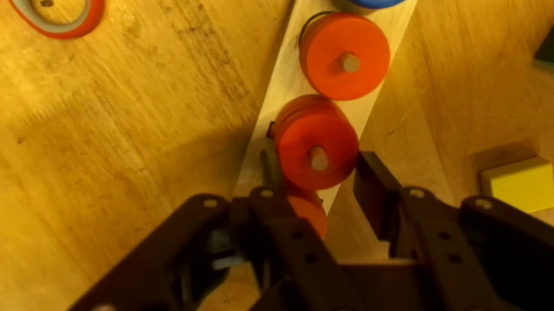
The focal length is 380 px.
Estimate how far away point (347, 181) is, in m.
0.215
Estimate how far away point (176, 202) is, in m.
0.219
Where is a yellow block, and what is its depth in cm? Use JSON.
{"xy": [518, 183], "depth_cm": 20.3}
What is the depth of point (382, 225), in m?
0.140
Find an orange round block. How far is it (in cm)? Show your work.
Pixel: (345, 49)
Edge pixels: (300, 56), (389, 56)
Span in pixels = 389 − 300 = 89 px
Actual span ≈ 3.7 cm
Depth = focal length × actual span ÷ span in pixels = 380 × 3.7 ÷ 89 = 15.8 cm
